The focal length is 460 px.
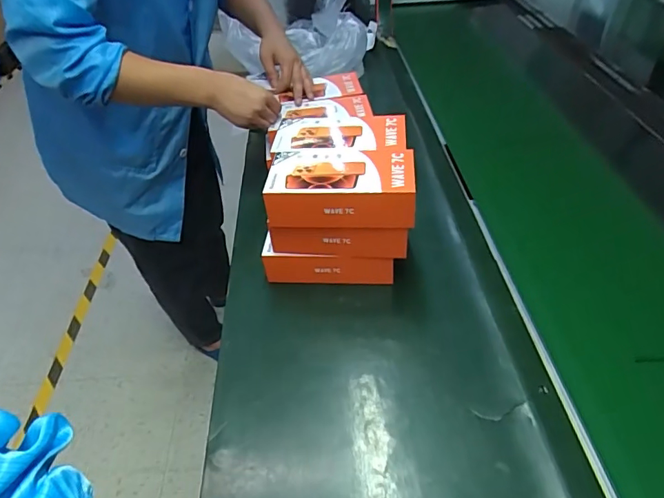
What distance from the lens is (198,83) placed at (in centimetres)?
72.6

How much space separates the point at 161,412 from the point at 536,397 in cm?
113.9

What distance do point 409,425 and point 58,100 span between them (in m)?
0.863

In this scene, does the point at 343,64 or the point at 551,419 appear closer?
the point at 551,419

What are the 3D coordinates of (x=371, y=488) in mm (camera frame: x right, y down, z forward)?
(40, 238, 465)

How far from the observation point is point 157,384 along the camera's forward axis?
1.430 meters

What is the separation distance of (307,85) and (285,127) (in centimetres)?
26.7

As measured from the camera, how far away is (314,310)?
0.651 metres

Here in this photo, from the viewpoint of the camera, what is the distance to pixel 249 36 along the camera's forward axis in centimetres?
109.3

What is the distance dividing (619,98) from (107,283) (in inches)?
68.52

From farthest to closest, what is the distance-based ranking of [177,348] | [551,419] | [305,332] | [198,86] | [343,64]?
[177,348]
[343,64]
[198,86]
[305,332]
[551,419]

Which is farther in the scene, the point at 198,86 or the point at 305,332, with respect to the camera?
the point at 198,86

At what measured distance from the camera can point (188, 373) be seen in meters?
1.434

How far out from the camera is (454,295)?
0.640 metres

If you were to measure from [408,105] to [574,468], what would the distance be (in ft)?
2.568

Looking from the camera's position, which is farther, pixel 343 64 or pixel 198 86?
pixel 343 64

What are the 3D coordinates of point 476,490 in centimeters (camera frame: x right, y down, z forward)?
(14.2, 23.6, 45.7)

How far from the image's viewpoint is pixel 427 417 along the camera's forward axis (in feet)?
1.683

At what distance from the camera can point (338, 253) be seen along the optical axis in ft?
2.053

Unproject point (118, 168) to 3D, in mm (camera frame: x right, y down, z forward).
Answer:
(-442, -167, 956)

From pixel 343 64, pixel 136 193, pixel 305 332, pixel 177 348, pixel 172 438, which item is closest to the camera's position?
pixel 305 332

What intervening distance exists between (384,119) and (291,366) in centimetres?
36.1

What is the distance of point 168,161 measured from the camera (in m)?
1.008
